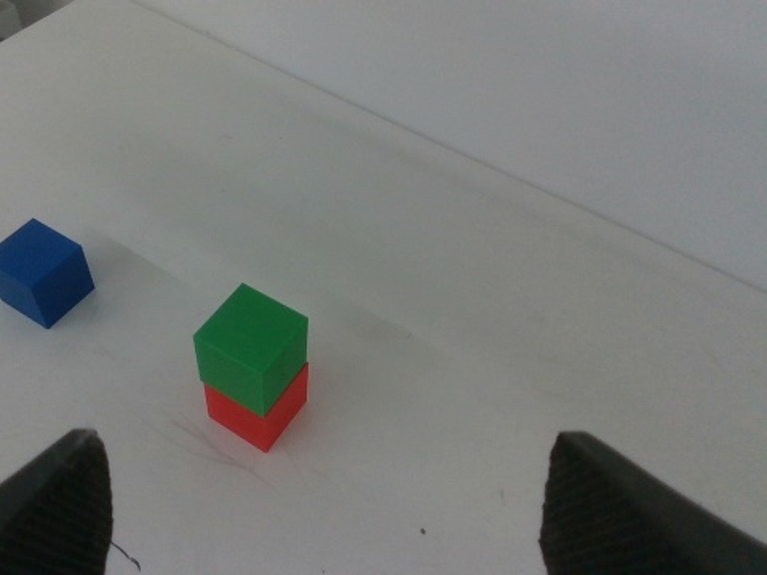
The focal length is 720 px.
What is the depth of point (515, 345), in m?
0.549
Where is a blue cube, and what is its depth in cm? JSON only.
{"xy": [37, 272], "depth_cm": 51.0}
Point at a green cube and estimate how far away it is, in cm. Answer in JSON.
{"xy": [251, 339], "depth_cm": 42.4}
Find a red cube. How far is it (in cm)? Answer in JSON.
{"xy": [262, 428], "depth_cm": 46.4}
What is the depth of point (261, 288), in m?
0.576
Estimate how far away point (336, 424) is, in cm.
50.1
